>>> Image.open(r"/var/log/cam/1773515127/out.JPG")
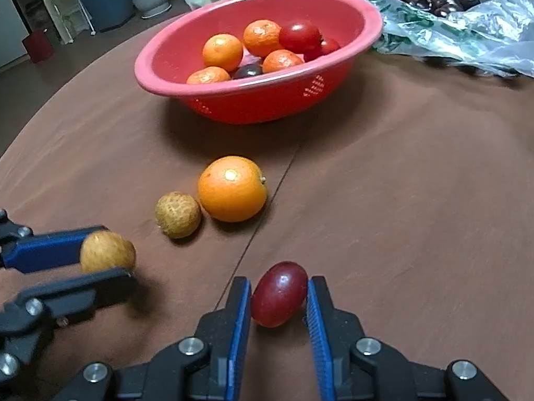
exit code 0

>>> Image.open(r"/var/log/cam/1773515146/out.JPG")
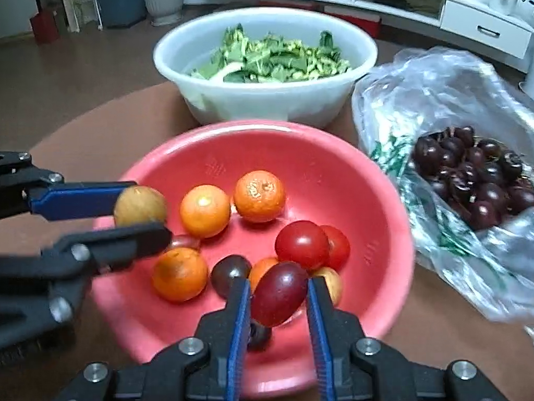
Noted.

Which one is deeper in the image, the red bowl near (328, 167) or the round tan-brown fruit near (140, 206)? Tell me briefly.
The red bowl, I'd say.

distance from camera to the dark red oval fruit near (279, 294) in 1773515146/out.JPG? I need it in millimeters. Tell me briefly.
It's roughly 115 millimeters from the lens.

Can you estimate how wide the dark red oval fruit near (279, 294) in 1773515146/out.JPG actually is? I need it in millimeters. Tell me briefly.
Close to 19 millimeters.

